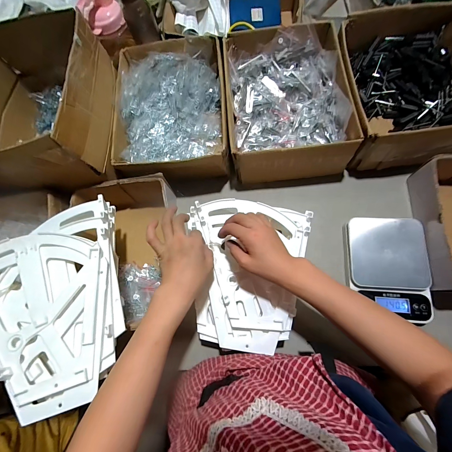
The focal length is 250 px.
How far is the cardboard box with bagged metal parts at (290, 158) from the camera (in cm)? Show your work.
Endpoints: (280, 27), (301, 179)
True span ≈ 35.5 cm
Apparent span = √((301 - 280)² + (179 - 27)²) = 153 px
Distance from the camera = focal length · true span / apparent span = 250 · 35.5 / 153 = 58.0 cm
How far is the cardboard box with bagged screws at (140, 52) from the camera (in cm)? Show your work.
Endpoints: (170, 38), (170, 179)
True span ≈ 33.2 cm
Apparent span = 179 - 38 = 141 px
Distance from the camera = focal length · true span / apparent span = 250 · 33.2 / 141 = 58.9 cm
